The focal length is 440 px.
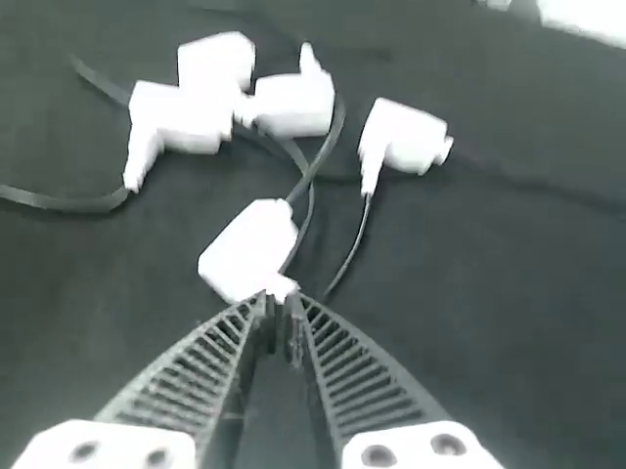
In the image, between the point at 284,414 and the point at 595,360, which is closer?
the point at 284,414

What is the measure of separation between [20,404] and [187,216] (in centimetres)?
11.5

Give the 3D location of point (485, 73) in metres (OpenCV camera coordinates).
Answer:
(0.133, -0.115, 0.334)

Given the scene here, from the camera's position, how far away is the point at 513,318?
0.802 ft

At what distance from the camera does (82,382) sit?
7.93 inches

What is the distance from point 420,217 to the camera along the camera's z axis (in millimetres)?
267

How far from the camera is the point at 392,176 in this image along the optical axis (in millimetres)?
278

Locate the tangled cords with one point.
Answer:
(323,147)

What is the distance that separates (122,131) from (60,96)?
4.7 centimetres

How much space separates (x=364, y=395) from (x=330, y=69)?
10.54 inches

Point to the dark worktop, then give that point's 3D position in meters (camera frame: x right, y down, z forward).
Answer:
(509,294), at (0.113, 0.038, 0.251)

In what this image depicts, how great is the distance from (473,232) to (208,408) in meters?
0.220

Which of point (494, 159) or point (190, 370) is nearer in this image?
point (190, 370)

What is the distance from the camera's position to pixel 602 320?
253 mm

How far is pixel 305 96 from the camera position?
0.910 feet

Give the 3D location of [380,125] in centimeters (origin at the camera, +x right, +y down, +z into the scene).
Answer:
(4.4, -6.2, 27.0)

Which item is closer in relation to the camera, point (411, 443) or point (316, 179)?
point (411, 443)

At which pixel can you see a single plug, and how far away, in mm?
(403, 140), 271 mm

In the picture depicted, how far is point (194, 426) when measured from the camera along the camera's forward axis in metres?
0.080

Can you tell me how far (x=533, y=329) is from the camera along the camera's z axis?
9.55 inches
